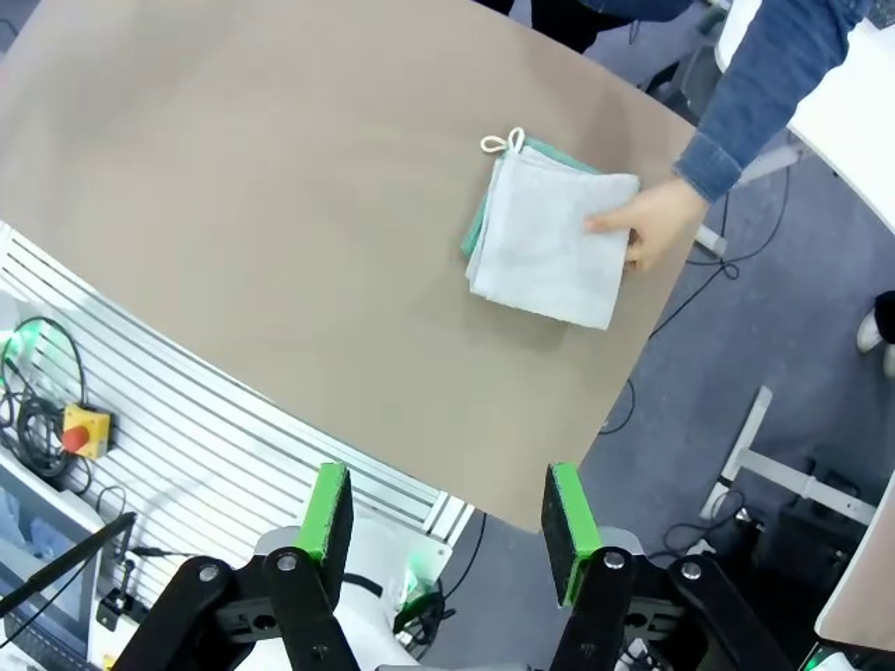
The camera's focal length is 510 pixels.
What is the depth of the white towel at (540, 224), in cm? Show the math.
Actual size ~ 16.7 cm
Opposite edges: (485, 210), (626, 247)
Size in pixels = sqrt((626 - 485)**2 + (247 - 210)**2) = 146 px
Distance from the camera = focal length * actual size / size in pixels = 510 * 16.7 / 146 = 58.3 cm
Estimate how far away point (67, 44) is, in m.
0.551
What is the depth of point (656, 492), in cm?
156.5
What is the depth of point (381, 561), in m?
0.670
